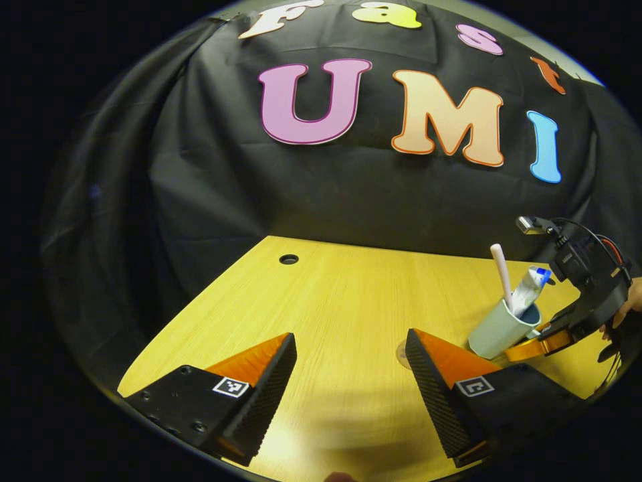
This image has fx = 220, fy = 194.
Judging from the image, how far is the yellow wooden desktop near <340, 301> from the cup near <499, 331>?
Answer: 32.2 cm
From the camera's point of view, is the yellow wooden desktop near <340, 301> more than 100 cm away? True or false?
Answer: false
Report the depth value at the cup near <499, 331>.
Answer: 20.2 cm
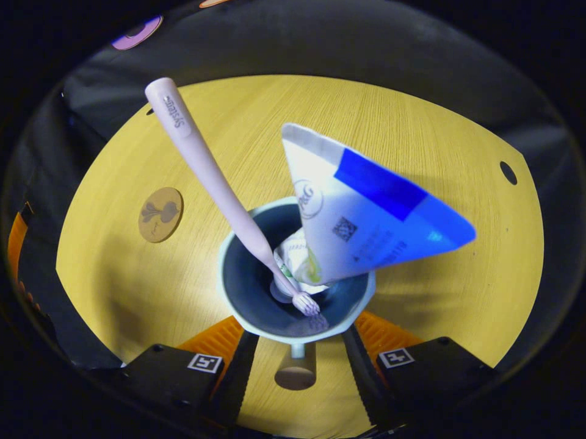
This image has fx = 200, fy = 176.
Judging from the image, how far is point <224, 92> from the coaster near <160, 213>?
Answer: 30.3 cm
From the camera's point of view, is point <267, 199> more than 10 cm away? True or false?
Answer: true
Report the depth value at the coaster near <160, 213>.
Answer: 21.5 cm
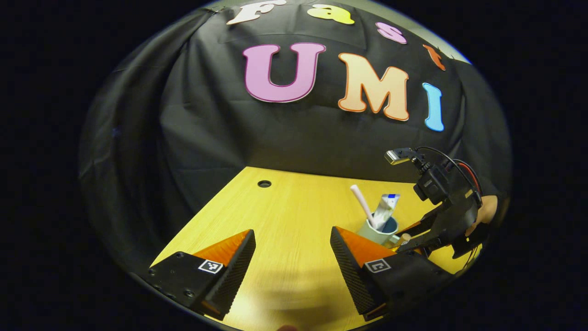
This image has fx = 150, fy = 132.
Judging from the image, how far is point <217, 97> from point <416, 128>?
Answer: 93.5 cm
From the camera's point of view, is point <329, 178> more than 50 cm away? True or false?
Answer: true
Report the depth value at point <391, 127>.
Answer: 53.6 cm
